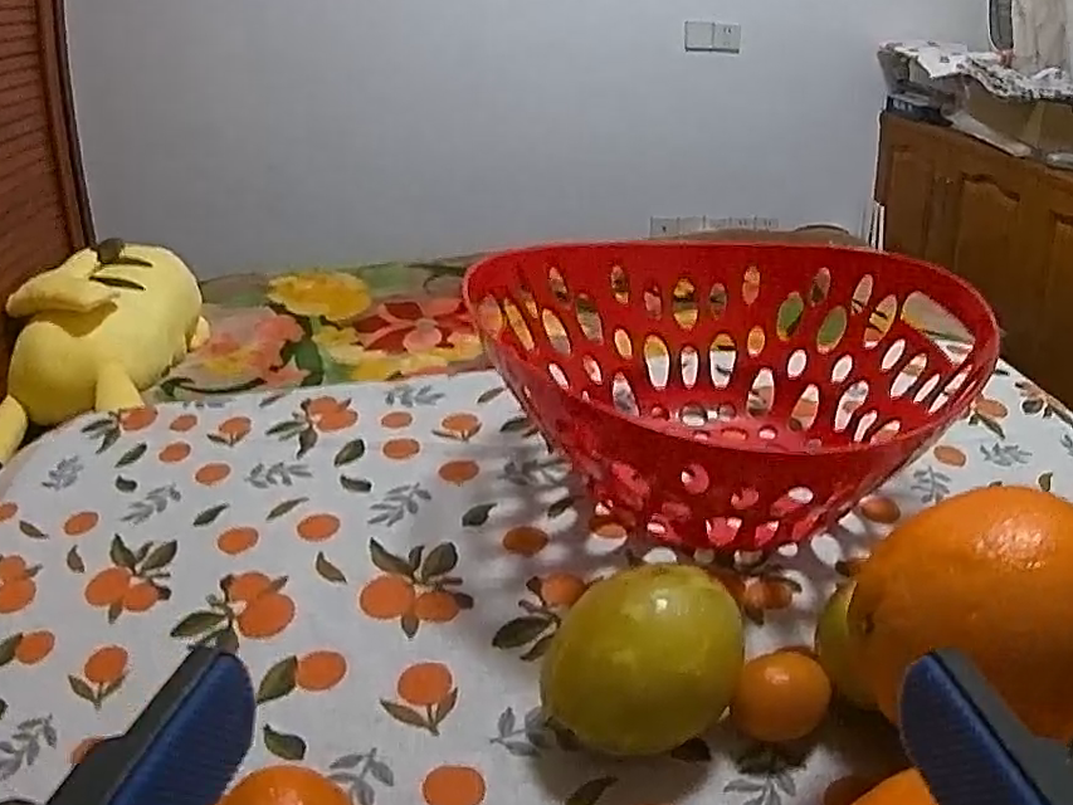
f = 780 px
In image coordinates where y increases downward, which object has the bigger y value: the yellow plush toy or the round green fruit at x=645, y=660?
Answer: the round green fruit
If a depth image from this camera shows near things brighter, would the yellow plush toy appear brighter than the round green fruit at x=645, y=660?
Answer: no
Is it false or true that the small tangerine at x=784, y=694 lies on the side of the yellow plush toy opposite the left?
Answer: true
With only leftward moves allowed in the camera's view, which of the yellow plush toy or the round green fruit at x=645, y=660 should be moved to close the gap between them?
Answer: the round green fruit
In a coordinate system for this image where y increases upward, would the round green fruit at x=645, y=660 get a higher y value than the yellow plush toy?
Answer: no
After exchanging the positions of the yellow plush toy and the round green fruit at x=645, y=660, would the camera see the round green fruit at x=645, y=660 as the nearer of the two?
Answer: no
